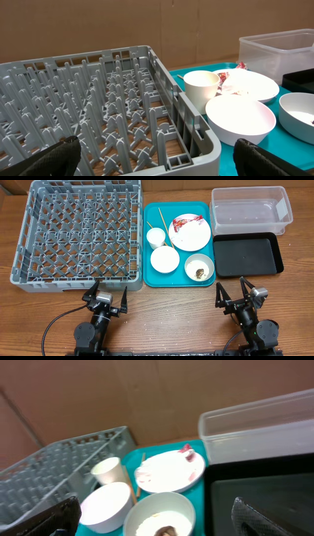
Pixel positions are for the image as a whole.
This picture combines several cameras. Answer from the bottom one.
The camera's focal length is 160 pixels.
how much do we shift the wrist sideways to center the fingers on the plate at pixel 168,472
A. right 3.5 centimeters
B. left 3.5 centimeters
A.

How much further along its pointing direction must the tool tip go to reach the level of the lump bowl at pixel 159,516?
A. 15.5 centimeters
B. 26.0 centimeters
A.

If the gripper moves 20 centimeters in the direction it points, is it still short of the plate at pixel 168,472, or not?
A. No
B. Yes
B.

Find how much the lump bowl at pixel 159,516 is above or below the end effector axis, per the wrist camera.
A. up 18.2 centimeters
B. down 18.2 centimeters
B.

